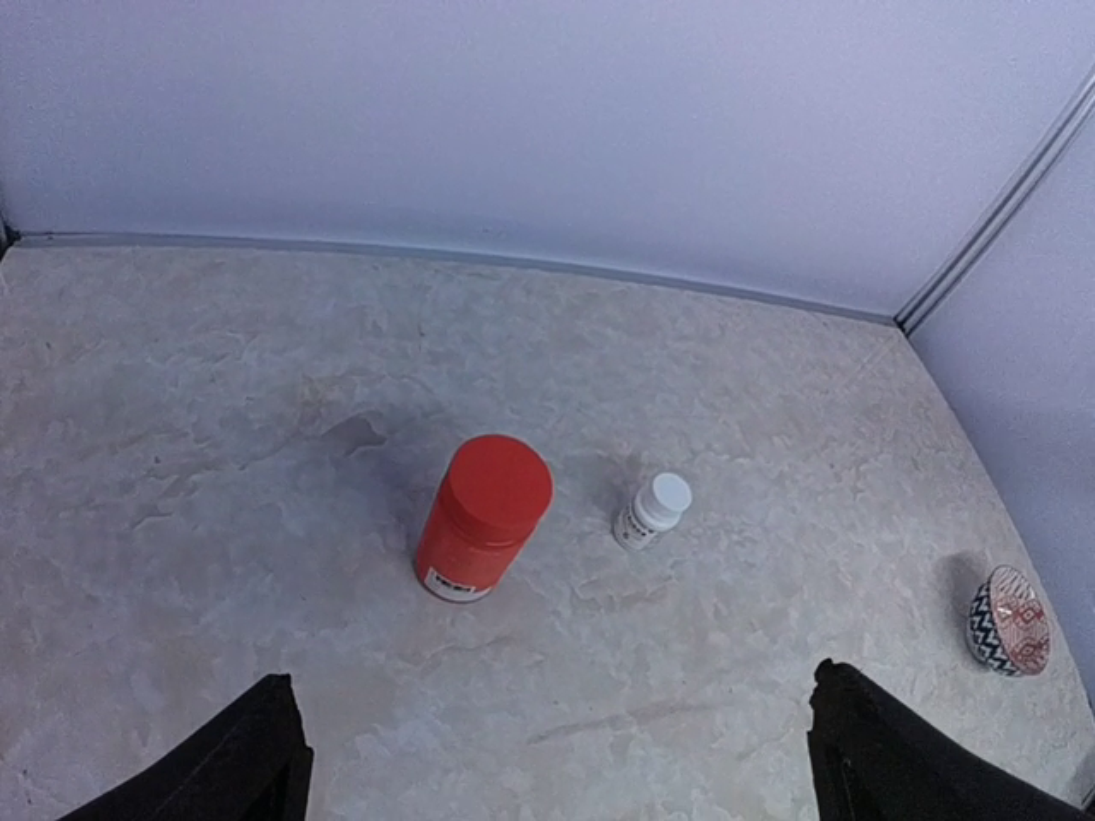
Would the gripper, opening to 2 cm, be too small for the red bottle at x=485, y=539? Yes
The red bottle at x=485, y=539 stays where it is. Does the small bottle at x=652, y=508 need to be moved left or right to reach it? left
